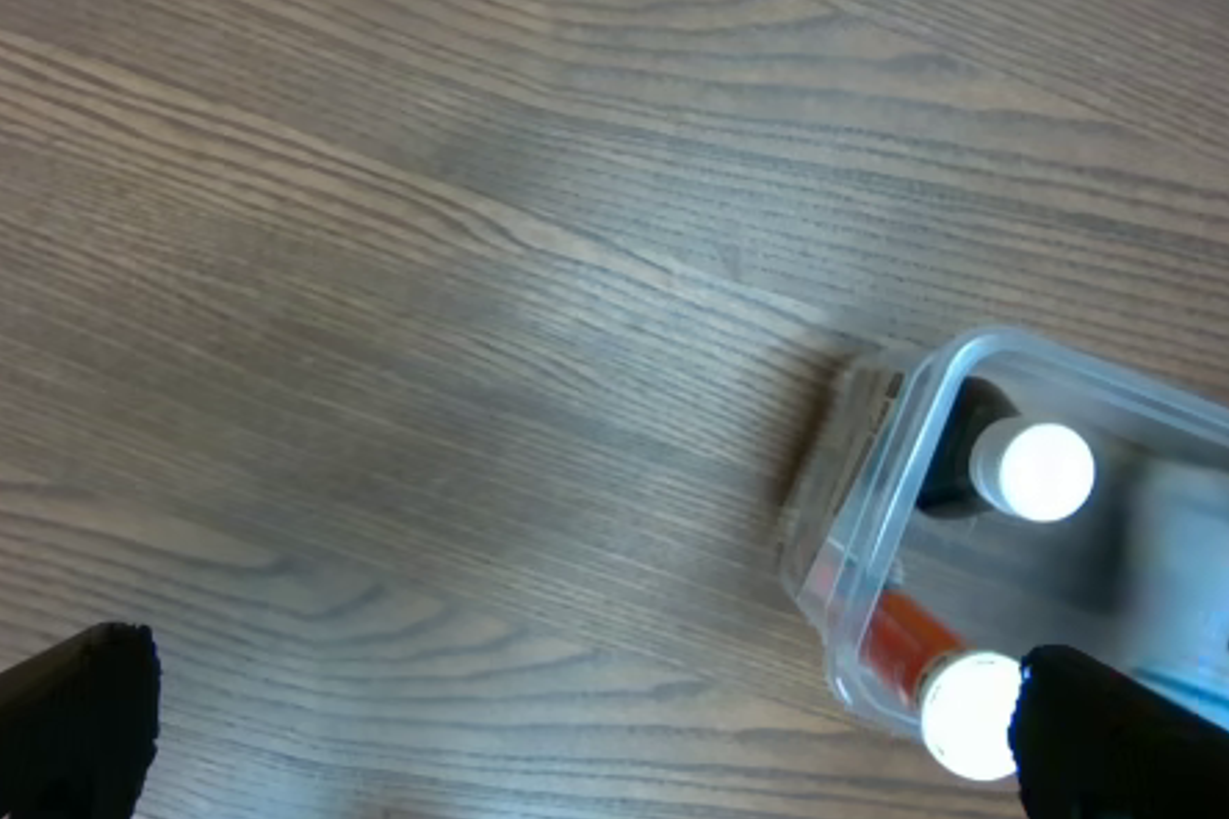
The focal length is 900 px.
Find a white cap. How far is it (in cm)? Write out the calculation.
Pixel: (975, 684)
Opposite edges: (964, 774), (972, 653)
Size in pixels = √((972 - 964)² + (774 - 653)²) = 121 px
Actual size ≈ 3.3 cm
Distance from the camera = focal length · actual size / size in pixels = 900 · 3.3 / 121 = 24.5 cm
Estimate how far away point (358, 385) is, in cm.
36.0
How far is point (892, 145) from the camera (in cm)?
37.5
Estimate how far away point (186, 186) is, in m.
0.350
